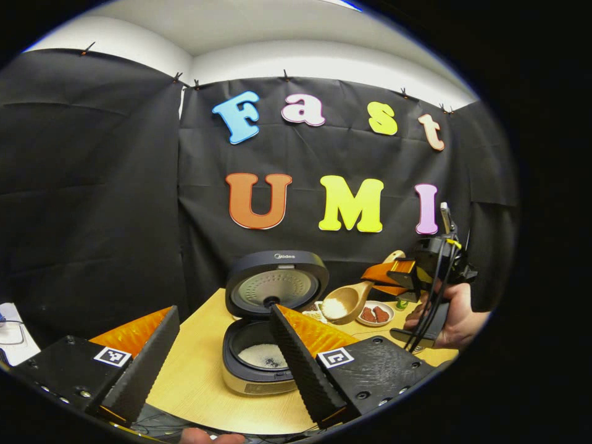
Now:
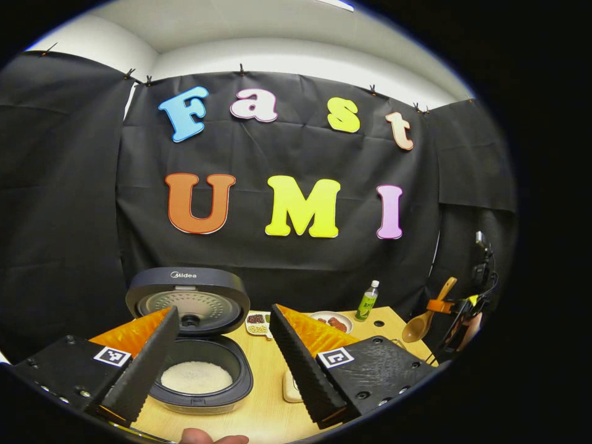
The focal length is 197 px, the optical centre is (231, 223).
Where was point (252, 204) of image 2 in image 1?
[306, 202]
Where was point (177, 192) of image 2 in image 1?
[238, 190]
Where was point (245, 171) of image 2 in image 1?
[299, 172]
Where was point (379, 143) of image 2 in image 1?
[415, 144]
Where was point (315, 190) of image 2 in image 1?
[362, 189]
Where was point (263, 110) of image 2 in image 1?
[311, 114]
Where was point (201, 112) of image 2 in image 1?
[254, 116]
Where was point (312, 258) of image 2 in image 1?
[359, 251]
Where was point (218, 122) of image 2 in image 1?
[271, 126]
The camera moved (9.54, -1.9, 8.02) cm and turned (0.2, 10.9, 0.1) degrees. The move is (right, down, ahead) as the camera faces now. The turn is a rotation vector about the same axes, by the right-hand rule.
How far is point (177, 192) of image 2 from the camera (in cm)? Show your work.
Match in image 1: (238, 190)
Lens distortion: too large to triangulate
Depth by eye: about 84.1 cm
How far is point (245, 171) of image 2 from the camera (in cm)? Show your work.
Match in image 1: (299, 172)
Lens distortion: too large to triangulate
Depth by eye: about 81.1 cm
